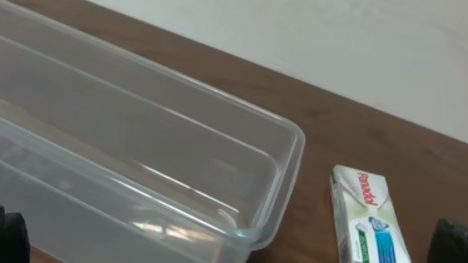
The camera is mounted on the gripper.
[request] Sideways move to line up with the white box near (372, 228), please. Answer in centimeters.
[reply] 11.8 centimetres to the right
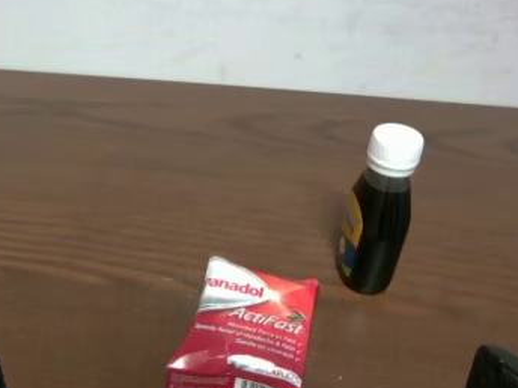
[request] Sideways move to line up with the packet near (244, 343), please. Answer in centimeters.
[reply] 1.0 centimetres to the right
